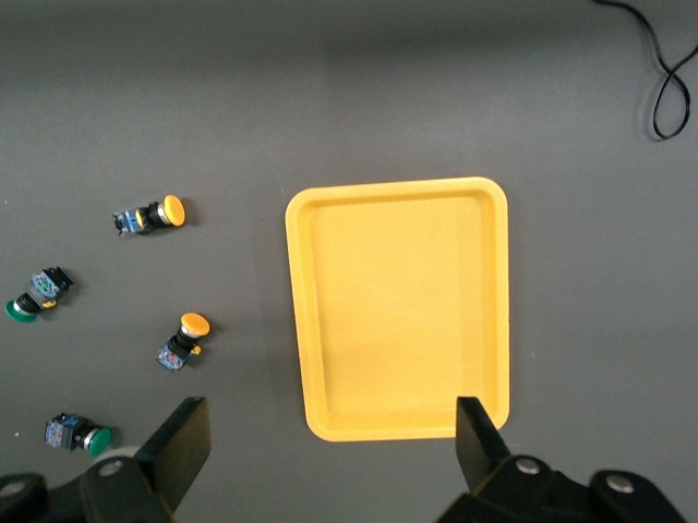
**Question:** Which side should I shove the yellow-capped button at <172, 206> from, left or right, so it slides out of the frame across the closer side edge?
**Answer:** Right.

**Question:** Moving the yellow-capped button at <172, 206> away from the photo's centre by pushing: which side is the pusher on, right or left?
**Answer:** Right.

